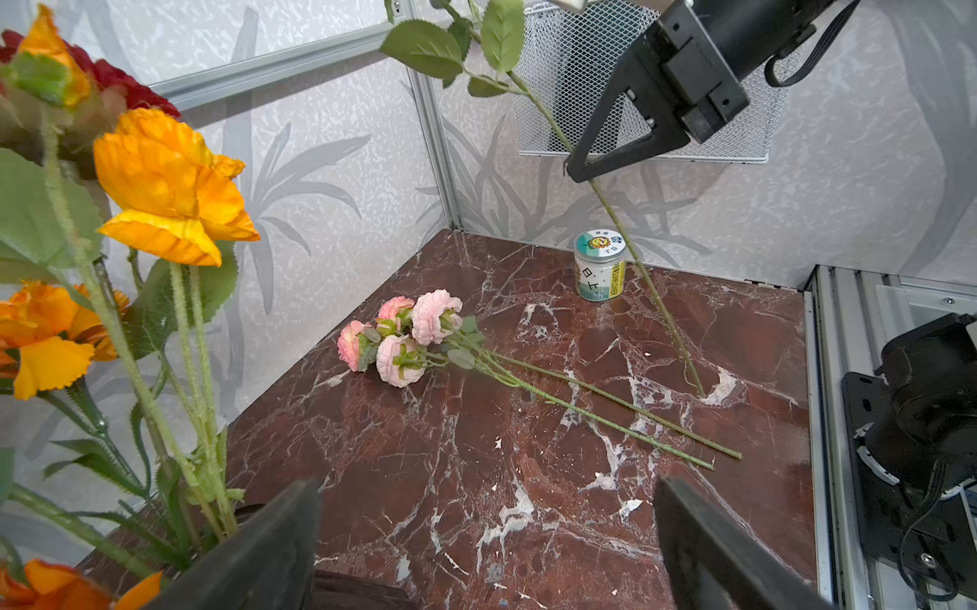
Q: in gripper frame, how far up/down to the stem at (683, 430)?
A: down 22.1 centimeters
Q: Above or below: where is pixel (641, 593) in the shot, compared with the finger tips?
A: below
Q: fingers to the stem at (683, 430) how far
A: 39.8 centimeters
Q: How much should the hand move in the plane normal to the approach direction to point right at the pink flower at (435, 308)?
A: left 7.1 centimeters / down 13.3 centimeters
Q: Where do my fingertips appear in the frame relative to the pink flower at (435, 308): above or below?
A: below
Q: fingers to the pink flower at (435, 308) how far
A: 39.1 centimeters
